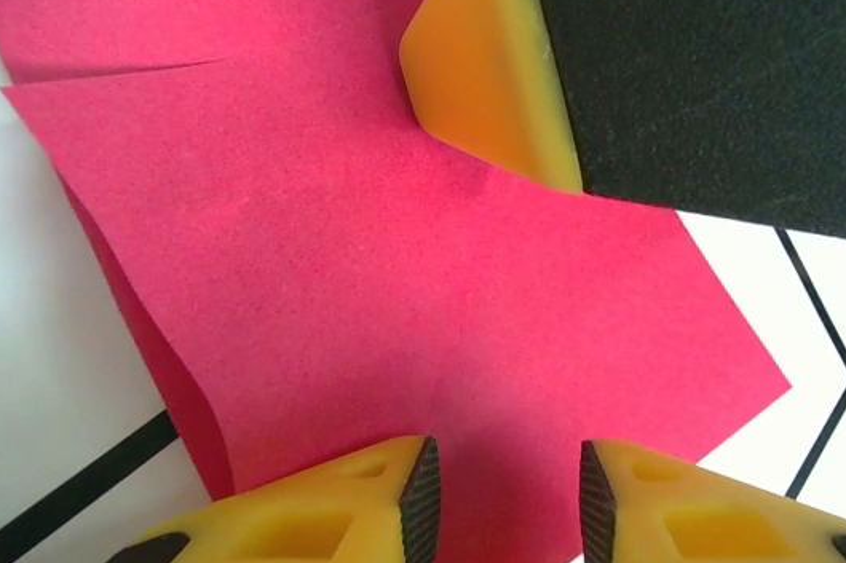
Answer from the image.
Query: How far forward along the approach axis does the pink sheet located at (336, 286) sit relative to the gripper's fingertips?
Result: around 1.2 cm
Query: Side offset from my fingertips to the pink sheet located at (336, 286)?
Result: 2.6 cm left
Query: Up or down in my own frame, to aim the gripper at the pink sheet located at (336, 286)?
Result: up
